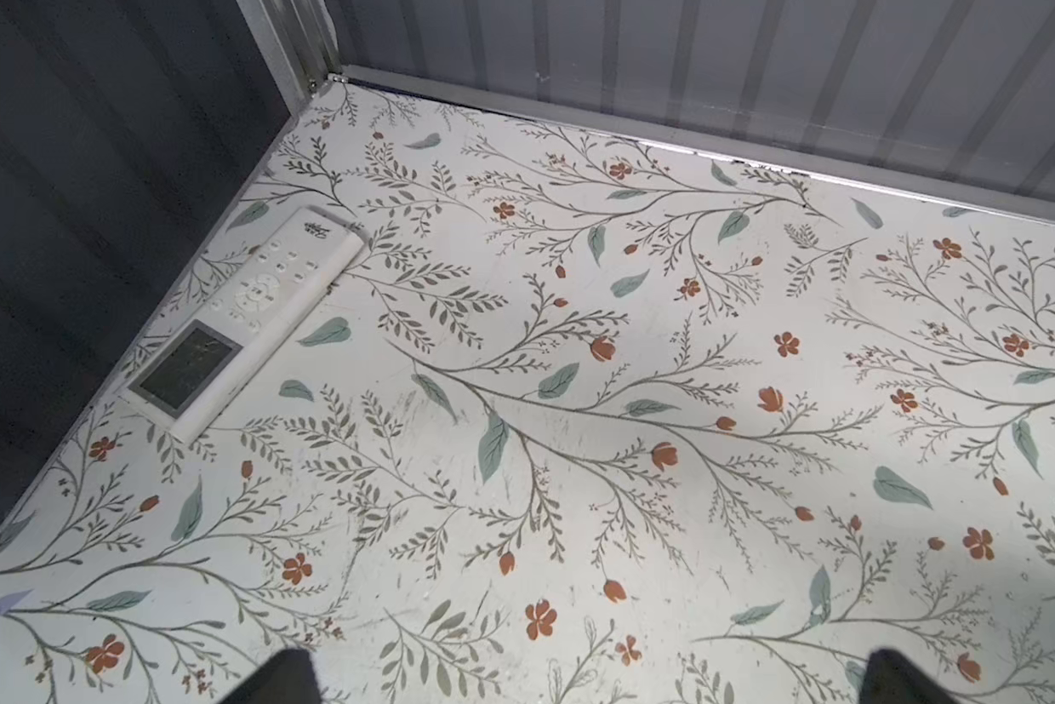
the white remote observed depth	33.5 cm
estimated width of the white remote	5.3 cm
